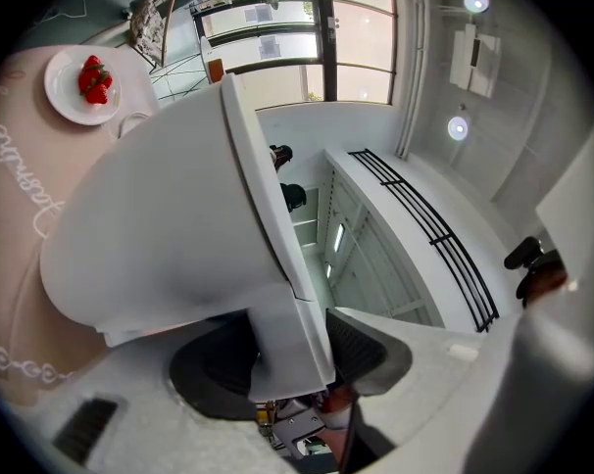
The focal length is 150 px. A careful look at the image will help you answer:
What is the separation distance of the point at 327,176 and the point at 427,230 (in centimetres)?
308.2

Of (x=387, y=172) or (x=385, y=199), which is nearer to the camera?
(x=385, y=199)

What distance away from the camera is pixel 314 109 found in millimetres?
2817

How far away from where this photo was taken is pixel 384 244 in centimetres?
254.6

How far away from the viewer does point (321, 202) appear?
4.976 m

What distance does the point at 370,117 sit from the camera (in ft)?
9.958

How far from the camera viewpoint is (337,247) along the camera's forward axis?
4.252 meters

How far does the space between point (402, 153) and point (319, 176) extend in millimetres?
2715

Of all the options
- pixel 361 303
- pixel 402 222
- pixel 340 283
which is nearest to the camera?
pixel 402 222

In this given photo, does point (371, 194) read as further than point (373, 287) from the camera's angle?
No

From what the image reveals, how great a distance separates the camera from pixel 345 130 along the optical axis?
10.764 feet

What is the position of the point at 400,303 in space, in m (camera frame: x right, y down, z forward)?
(1.876, 1.189, 2.232)

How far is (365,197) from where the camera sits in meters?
2.449

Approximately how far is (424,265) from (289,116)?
12.794 ft

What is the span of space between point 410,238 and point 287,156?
2003mm

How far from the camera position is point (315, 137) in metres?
3.342

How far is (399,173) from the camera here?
3.085 m

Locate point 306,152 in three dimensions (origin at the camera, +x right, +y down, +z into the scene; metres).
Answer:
(0.251, -2.238, 3.598)

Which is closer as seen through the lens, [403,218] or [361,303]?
[403,218]

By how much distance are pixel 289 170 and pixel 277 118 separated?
1.389 m

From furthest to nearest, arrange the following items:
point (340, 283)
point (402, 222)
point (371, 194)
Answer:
point (340, 283) > point (371, 194) > point (402, 222)

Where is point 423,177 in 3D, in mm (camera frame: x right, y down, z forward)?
(3278, -1546, 3011)

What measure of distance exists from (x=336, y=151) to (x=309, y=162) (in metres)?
0.790
